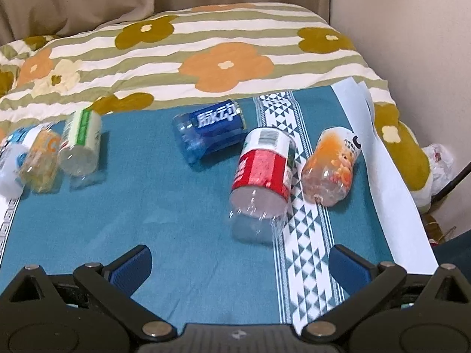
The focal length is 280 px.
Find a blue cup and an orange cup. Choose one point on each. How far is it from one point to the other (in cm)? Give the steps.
Blue cup: pixel (211, 131), depth ~ 33.2 cm
Orange cup: pixel (332, 165), depth ~ 29.1 cm
Offset in the image plane ~ 14.1 cm
Depth offset = 33.2 - 29.1 = 4.1 cm
Total distance = sqrt(offset in the image plane**2 + depth offset**2) = sqrt(14.1**2 + 4.1**2) = 14.7 cm
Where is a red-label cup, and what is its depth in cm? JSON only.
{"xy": [263, 175], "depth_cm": 28.2}
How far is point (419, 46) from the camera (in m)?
0.650
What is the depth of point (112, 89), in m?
0.797
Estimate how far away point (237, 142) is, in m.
0.359
